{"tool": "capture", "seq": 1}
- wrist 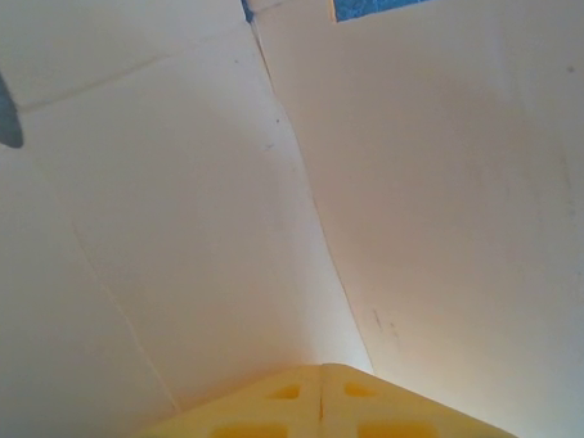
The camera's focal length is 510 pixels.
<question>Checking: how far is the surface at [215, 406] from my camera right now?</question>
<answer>That's 3.0 inches.</answer>
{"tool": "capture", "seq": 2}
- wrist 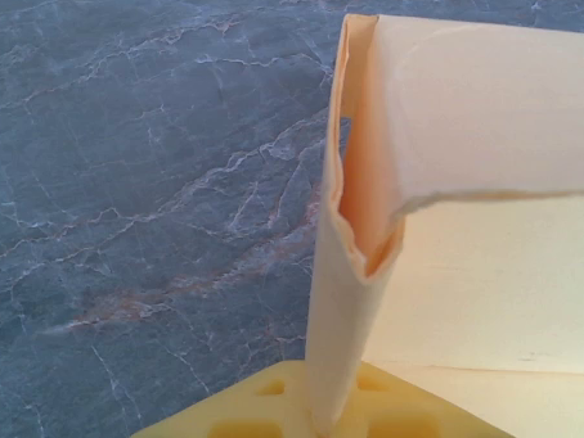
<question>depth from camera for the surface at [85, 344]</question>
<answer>It's 6.3 inches away.</answer>
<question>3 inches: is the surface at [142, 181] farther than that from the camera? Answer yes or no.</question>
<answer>yes</answer>
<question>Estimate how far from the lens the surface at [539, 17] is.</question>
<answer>9.8 inches or so.</answer>
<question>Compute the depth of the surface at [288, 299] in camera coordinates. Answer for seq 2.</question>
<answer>Roughly 6.8 inches.</answer>
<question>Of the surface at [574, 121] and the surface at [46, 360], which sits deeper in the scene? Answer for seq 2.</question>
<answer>It would be the surface at [46, 360].</answer>
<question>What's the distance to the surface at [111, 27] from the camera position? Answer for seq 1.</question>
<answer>Close to 2.6 inches.</answer>
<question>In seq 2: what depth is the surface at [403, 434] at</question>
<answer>It's roughly 2.9 inches from the lens.</answer>
